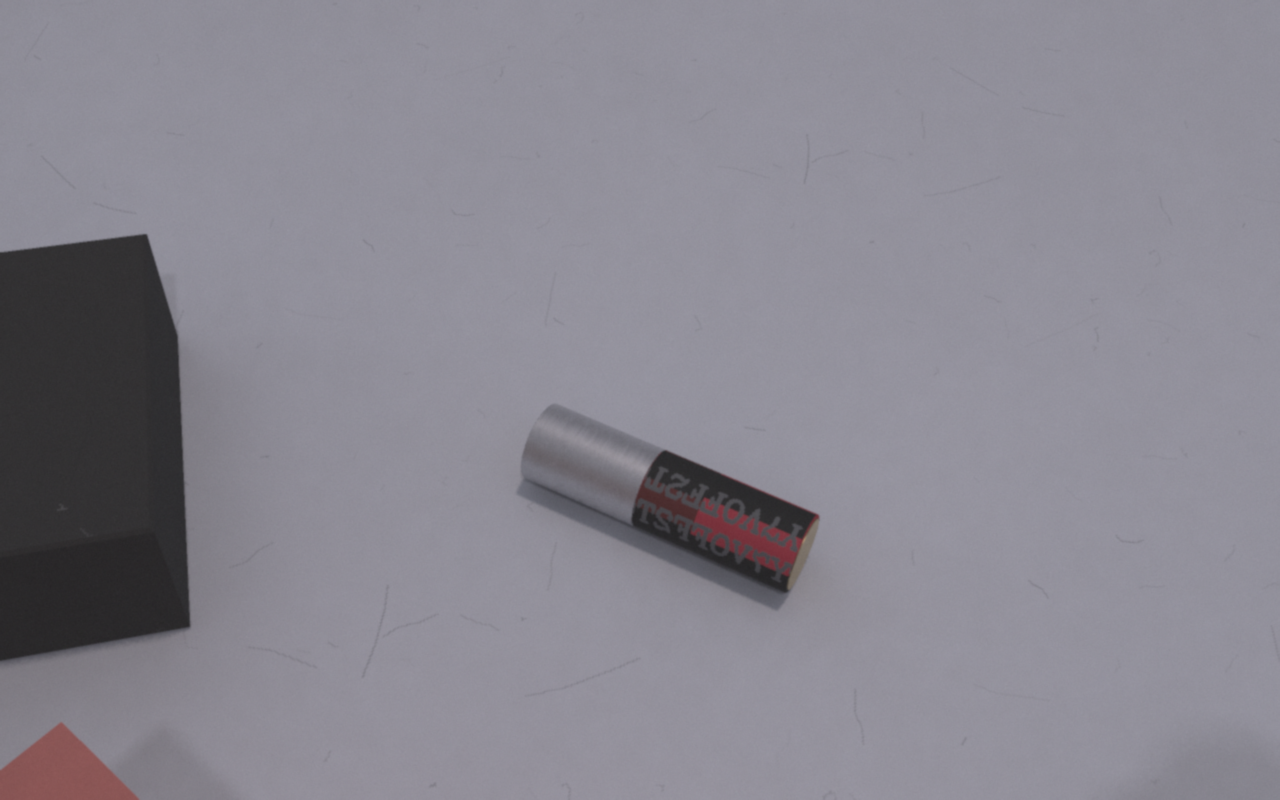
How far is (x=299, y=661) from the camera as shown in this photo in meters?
0.287

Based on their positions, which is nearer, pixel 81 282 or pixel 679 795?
pixel 679 795

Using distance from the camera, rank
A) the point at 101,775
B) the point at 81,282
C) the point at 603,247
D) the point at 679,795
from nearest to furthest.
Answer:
the point at 101,775, the point at 679,795, the point at 81,282, the point at 603,247

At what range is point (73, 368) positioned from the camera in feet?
0.951

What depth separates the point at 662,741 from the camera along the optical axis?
279 mm

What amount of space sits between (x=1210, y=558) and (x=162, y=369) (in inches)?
9.38

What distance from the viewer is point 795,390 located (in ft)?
1.122

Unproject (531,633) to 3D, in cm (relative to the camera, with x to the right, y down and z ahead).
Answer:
(-2.3, 4.9, 29.4)

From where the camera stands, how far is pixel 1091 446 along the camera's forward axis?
1.097 feet

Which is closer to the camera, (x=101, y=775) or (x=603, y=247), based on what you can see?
(x=101, y=775)

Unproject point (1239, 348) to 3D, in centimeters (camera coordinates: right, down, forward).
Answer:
(15.4, -1.3, 35.8)

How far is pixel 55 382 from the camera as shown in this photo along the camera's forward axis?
287 mm

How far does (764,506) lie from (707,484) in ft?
0.043

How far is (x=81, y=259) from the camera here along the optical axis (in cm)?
31.1

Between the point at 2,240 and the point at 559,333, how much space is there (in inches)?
5.87

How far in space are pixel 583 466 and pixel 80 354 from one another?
0.108 metres

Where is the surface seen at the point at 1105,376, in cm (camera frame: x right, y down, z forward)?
(11.7, -0.6, 35.0)

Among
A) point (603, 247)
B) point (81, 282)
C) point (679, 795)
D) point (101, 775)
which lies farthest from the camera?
point (603, 247)

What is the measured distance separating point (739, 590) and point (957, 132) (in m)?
0.177

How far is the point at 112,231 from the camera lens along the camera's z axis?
36.9cm

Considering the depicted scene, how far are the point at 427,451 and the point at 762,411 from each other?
3.17 inches

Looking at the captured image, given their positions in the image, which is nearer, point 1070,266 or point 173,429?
point 173,429

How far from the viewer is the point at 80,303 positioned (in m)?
0.302
